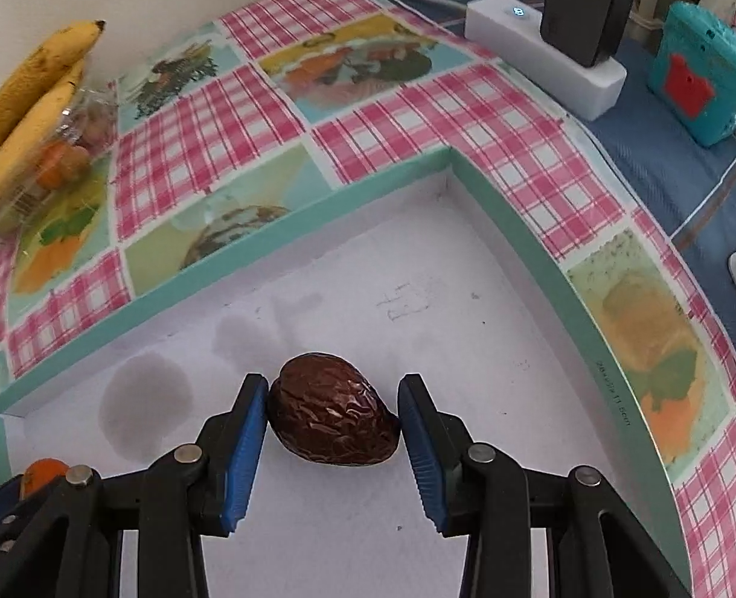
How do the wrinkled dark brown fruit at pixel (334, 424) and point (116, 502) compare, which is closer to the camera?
point (116, 502)

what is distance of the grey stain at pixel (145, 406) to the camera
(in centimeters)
14.4 cm

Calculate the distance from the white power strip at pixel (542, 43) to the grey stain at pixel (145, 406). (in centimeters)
29.9 cm

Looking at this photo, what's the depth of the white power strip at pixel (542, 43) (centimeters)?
17.1 cm

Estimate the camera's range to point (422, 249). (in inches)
6.2 in

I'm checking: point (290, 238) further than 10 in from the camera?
nope

